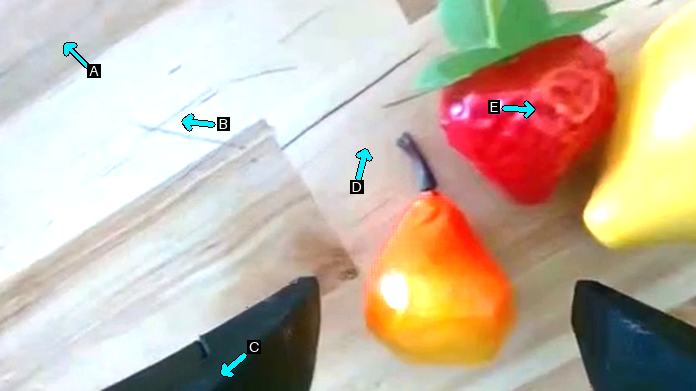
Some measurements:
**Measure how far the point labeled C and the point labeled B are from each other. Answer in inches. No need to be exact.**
It's about 3 inches.

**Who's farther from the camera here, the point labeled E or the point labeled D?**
I'd go with the point labeled D.

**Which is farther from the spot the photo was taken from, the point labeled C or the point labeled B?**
the point labeled B

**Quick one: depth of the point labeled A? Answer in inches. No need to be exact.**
The camera is 5 inches from the point labeled A.

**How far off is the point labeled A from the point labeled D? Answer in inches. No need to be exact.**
I'd say 3 inches.

